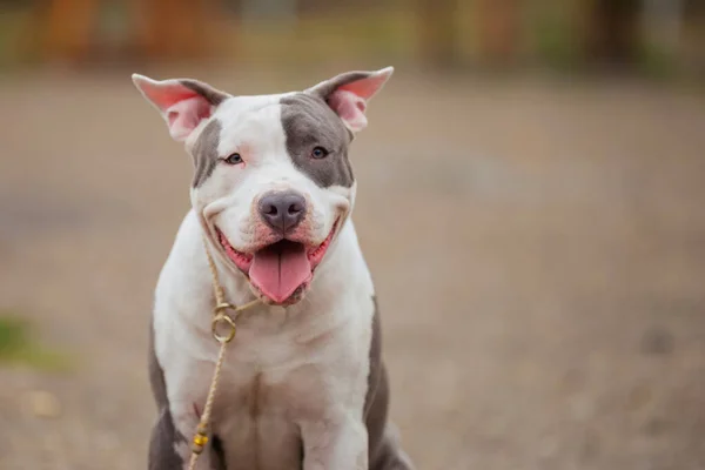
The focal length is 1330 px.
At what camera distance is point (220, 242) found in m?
3.99

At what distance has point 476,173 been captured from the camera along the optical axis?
15359 millimetres

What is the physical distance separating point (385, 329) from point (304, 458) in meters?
5.02

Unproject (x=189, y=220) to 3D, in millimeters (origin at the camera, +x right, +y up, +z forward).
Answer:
(-535, 48, 4379)

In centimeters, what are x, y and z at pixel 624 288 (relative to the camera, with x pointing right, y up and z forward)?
(208, -41, 1016)

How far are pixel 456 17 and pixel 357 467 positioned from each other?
22.3 meters

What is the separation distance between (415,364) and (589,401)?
1318 mm

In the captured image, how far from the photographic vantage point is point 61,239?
12.0m

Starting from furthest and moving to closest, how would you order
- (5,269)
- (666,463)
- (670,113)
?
1. (670,113)
2. (5,269)
3. (666,463)

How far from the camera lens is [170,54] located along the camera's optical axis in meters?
24.2

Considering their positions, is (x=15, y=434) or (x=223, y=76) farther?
(x=223, y=76)

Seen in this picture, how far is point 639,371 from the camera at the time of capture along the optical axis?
796 centimetres

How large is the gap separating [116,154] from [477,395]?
9.98 m

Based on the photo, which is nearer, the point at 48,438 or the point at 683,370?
the point at 48,438

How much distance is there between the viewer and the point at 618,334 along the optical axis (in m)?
8.91

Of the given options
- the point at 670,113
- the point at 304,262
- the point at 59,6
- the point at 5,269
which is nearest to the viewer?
the point at 304,262

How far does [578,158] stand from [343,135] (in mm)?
12436

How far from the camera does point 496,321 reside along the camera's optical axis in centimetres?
940

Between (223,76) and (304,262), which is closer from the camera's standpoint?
(304,262)

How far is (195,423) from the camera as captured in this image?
13.7 feet

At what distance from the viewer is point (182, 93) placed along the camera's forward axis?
4.23m

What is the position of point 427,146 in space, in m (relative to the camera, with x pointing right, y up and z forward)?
(0.94, 1.12, 16.83)

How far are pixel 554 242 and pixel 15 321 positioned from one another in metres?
5.03
